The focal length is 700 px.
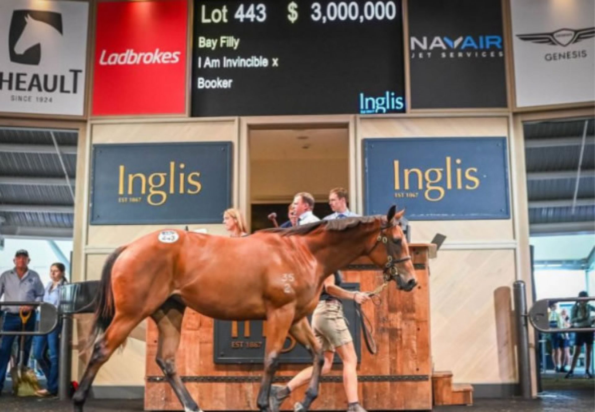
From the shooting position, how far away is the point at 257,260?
472 centimetres

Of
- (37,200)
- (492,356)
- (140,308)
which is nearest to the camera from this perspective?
(140,308)

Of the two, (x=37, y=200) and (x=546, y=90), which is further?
(x=37, y=200)

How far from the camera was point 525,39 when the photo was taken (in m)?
7.61

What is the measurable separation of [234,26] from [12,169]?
378cm

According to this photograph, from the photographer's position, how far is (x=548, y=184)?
8367 mm

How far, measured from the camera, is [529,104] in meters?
7.50

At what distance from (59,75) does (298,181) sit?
16.0ft

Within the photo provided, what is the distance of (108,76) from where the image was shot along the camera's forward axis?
25.6 feet

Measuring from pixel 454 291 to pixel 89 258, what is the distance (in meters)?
3.93

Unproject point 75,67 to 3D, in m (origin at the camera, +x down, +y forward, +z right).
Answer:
(-1.55, 7.78, -2.49)

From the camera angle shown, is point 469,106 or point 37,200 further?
point 37,200

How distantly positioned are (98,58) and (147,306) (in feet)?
13.8

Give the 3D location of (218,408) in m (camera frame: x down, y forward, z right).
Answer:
(1.63, 5.58, -0.64)

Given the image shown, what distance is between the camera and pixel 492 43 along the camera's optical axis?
25.2ft

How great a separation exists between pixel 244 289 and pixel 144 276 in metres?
0.67

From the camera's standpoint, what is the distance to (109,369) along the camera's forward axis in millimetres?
7312

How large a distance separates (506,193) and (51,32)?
5316mm

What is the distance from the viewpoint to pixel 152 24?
7918 millimetres

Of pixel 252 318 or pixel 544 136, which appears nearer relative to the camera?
pixel 252 318

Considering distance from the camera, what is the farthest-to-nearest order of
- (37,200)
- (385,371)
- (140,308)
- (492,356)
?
(37,200) → (492,356) → (385,371) → (140,308)

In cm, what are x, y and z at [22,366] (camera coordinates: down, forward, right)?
(170, 734, -290)

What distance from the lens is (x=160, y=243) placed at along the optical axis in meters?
4.70
